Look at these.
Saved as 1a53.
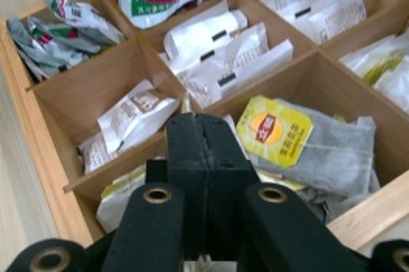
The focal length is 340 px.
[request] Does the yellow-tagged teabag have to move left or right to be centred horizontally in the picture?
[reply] left
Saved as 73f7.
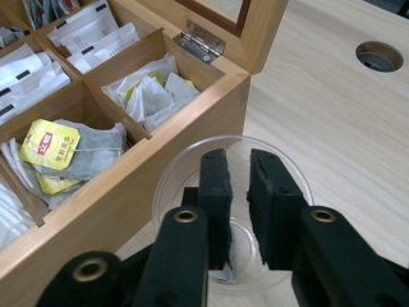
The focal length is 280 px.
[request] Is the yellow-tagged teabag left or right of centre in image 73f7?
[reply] left
